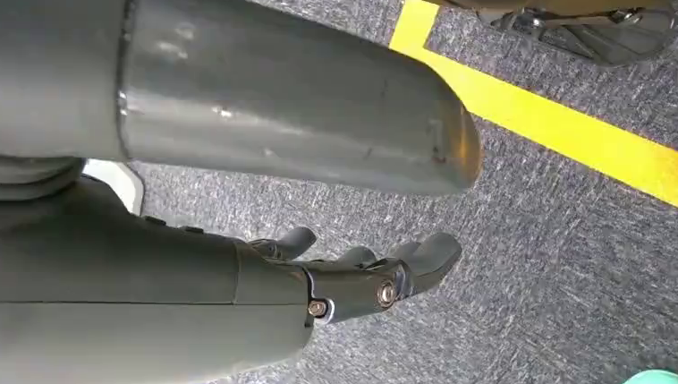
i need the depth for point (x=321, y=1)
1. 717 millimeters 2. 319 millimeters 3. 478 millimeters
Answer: 1
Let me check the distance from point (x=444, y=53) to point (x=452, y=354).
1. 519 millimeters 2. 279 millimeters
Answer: 1
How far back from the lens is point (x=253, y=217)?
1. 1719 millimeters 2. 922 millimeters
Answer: 2
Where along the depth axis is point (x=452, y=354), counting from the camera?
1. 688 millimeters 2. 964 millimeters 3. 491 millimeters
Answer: 1
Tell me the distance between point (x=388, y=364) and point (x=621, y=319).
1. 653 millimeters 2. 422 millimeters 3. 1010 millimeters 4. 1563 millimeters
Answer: 2
